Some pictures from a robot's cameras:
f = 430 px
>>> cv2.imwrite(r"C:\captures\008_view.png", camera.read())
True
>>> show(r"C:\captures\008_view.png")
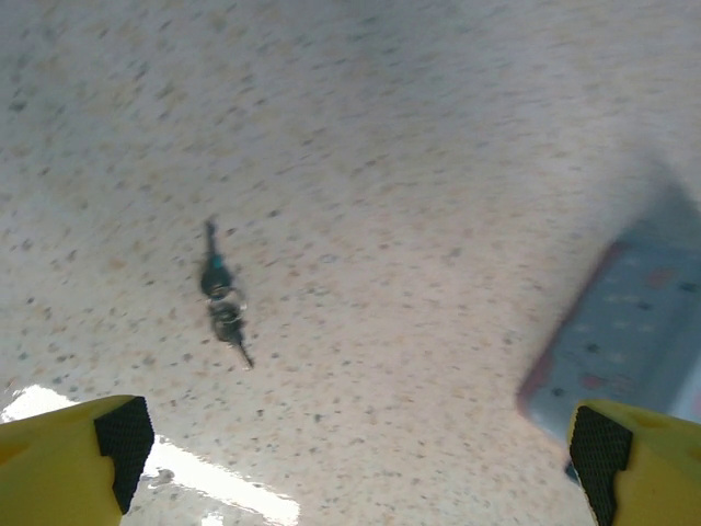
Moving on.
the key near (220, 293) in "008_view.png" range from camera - 17.4cm
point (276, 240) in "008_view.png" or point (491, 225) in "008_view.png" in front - point (276, 240) in "008_view.png"
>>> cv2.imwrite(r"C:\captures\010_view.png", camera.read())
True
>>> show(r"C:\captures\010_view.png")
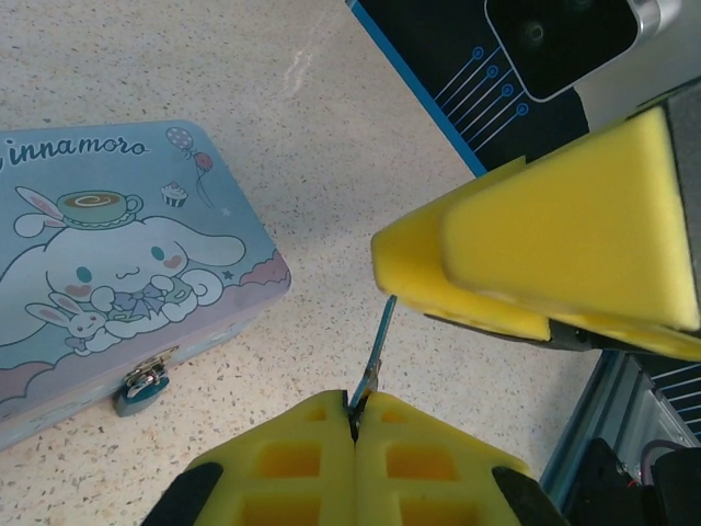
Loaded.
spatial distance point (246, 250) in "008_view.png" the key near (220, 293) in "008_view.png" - 2.1cm
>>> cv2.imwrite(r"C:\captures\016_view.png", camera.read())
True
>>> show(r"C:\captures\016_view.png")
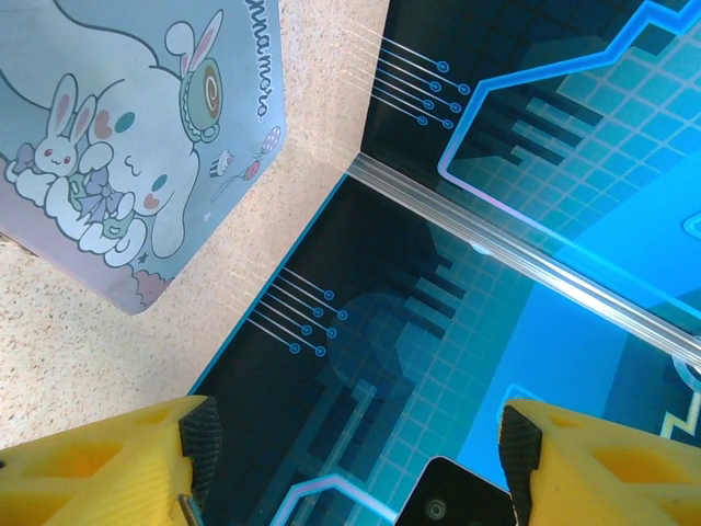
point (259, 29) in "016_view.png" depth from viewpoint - 16.8cm
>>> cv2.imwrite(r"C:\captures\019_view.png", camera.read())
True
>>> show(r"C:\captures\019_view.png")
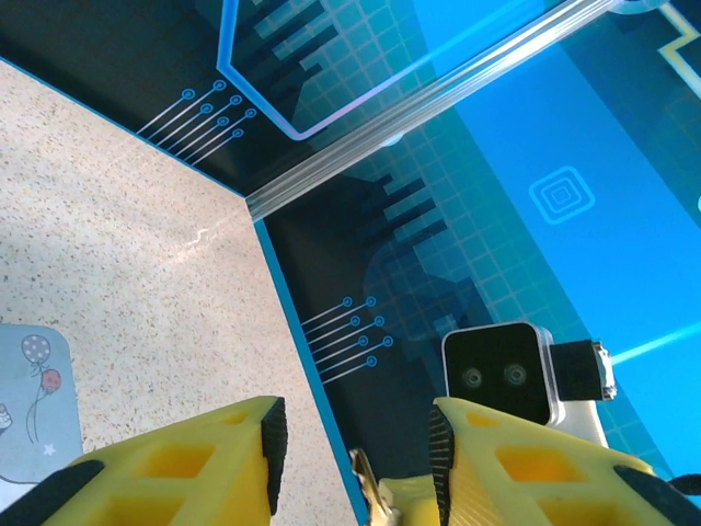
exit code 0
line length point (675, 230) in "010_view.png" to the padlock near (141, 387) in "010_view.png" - 22.6cm
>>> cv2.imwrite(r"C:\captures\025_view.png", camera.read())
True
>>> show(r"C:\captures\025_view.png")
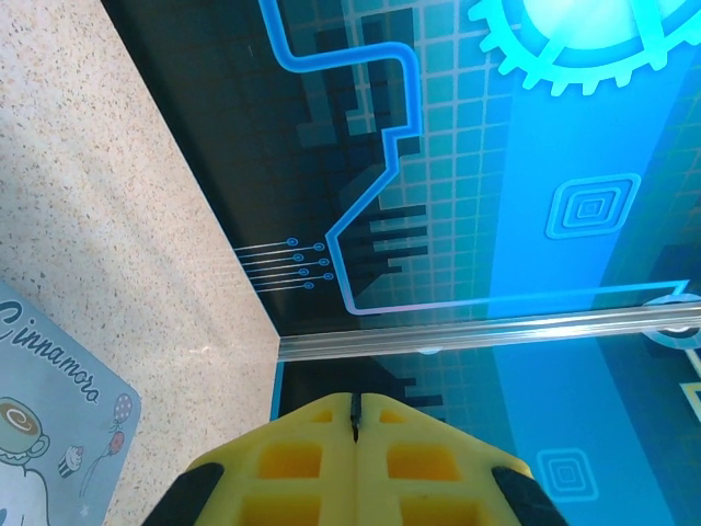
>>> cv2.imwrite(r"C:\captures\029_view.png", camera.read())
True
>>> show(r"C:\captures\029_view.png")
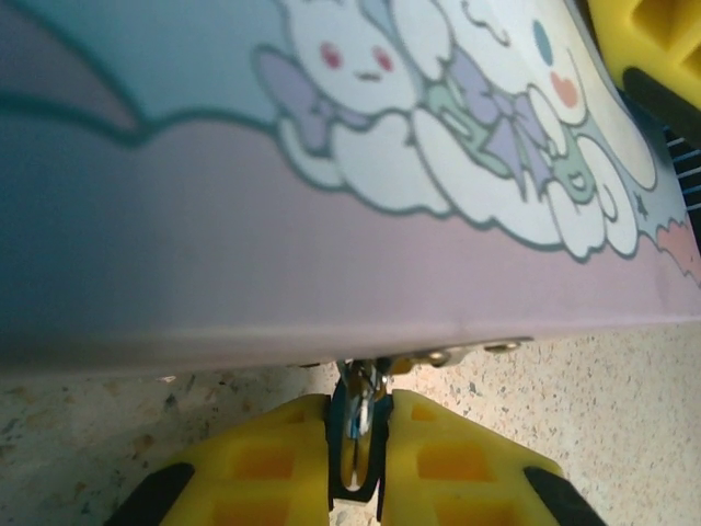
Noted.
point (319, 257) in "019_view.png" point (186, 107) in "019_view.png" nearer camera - point (186, 107) in "019_view.png"
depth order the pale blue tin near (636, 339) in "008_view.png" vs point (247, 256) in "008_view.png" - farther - the pale blue tin near (636, 339) in "008_view.png"
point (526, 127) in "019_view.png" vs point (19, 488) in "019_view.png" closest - point (19, 488) in "019_view.png"
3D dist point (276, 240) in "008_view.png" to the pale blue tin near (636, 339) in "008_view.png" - 18.8cm
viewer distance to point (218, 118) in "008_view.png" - 16.3cm
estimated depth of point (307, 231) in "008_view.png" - 18.4cm
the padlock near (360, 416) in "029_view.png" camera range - 7.1cm
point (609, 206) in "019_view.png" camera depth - 62.5cm
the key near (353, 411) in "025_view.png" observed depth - 8.1cm
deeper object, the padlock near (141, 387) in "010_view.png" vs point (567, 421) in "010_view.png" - point (567, 421) in "010_view.png"
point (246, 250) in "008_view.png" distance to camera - 17.5cm
